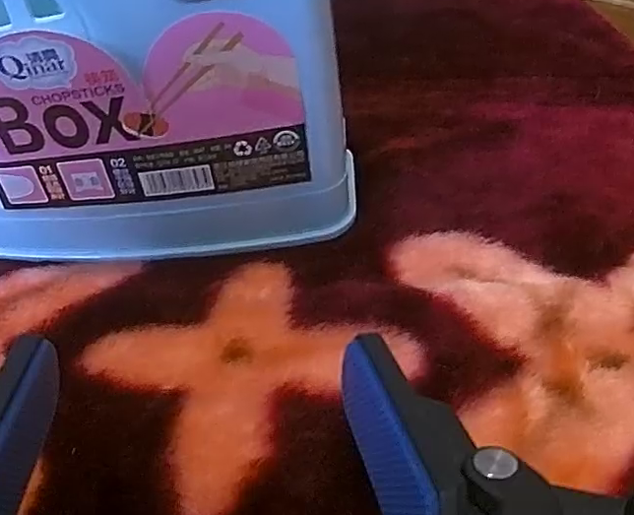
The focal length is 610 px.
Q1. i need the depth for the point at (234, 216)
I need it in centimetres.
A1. 22.4

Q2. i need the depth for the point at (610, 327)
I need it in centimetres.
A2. 17.8

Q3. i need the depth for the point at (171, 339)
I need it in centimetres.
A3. 19.0

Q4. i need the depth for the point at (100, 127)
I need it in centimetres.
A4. 19.2

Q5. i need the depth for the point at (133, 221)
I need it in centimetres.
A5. 22.3

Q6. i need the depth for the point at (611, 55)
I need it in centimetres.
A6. 32.1

